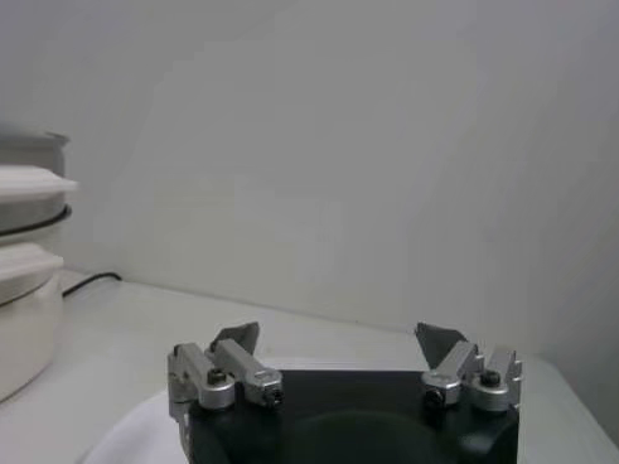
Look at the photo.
The range from the camera to the surface at (462, 202) is fifty-three centimetres.
Going straight from the surface at (308, 252) to the surface at (24, 410) covers thirty-six centimetres.
A straight line from the surface at (422, 296) to the surface at (15, 333) would be forty-six centimetres long.
The z-distance from the camera to the surface at (24, 410) is thirty-four centimetres.
For the surface at (15, 333) versus the surface at (308, 252), the deeper object is the surface at (308, 252).
